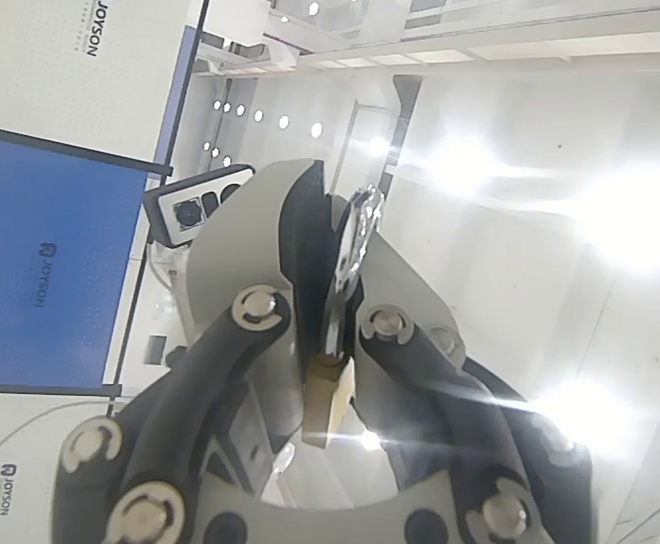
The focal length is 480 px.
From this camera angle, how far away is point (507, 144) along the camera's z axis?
175.59 inches

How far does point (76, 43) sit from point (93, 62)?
0.122 metres

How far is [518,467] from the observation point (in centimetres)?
7.2

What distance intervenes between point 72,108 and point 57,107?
78 millimetres

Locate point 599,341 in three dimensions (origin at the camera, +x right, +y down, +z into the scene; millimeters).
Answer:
(2267, 592, 3976)

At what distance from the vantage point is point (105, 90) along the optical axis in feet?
8.390

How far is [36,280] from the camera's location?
2.819 m

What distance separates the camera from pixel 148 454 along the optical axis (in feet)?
0.239

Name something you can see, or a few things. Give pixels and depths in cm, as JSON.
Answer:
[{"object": "silver shackle", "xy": [352, 242], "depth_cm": 11.0}]

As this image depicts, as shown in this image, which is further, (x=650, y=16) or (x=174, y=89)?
(x=650, y=16)

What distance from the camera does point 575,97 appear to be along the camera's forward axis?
4.060 m

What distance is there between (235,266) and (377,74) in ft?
19.184

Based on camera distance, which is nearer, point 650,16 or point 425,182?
point 650,16

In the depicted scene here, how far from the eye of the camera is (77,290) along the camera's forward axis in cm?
293.6

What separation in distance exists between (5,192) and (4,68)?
0.662m

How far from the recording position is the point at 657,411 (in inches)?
146.18

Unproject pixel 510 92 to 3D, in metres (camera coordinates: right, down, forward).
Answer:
(1.788, -1.759, 4.445)

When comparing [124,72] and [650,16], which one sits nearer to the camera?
[124,72]
